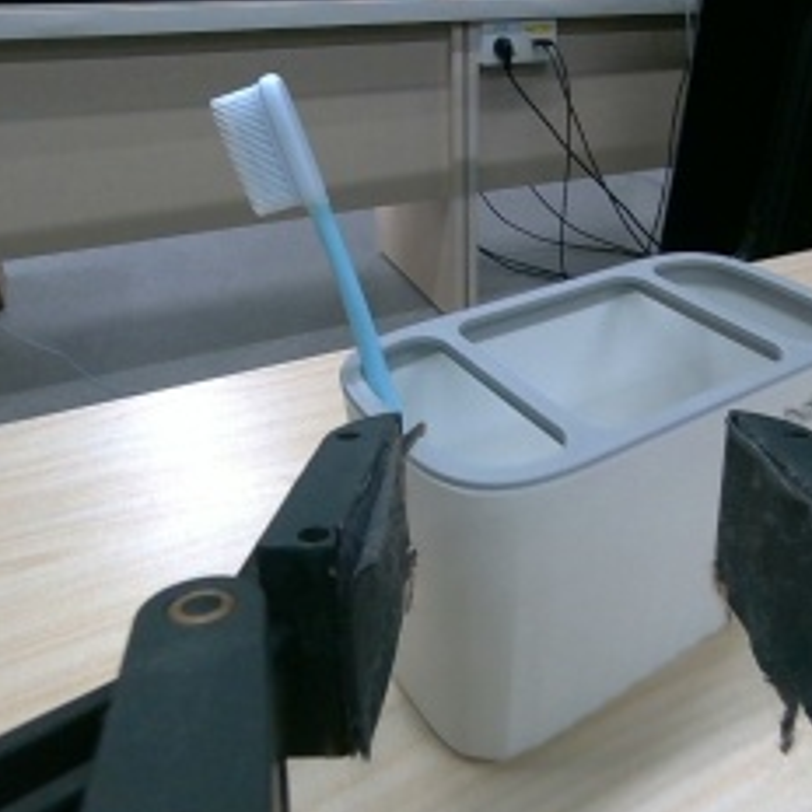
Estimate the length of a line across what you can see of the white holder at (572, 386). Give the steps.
Physical size ~ 13.4 cm
Opposite edges: (620, 268), (634, 681)
Size in the image = sqrt((634 - 620)**2 + (681 - 268)**2) = 413 px
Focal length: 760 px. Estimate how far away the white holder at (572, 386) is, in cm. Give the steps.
Depth = focal length * physical size / size in the image = 760 * 13.4 / 413 = 24.7 cm
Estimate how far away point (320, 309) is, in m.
1.937
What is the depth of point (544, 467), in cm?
16.5
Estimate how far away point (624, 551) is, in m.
0.191
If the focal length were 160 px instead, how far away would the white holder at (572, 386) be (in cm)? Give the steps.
Depth = focal length * physical size / size in the image = 160 * 13.4 / 413 = 5.2 cm
